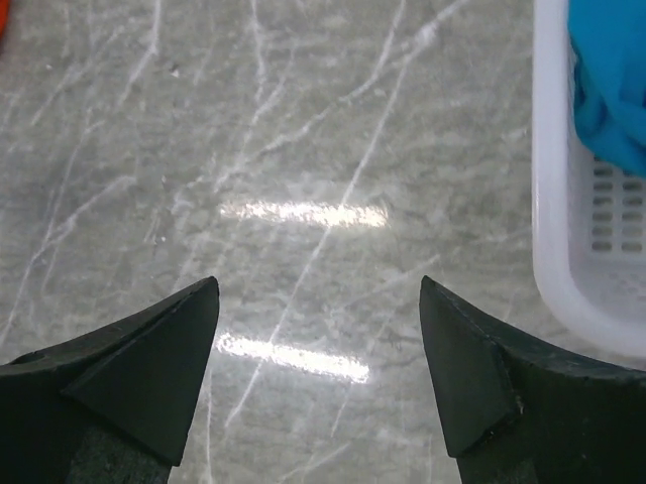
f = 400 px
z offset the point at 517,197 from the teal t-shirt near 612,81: 92 millimetres
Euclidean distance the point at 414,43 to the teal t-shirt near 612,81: 159 millimetres
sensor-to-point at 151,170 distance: 375 millimetres
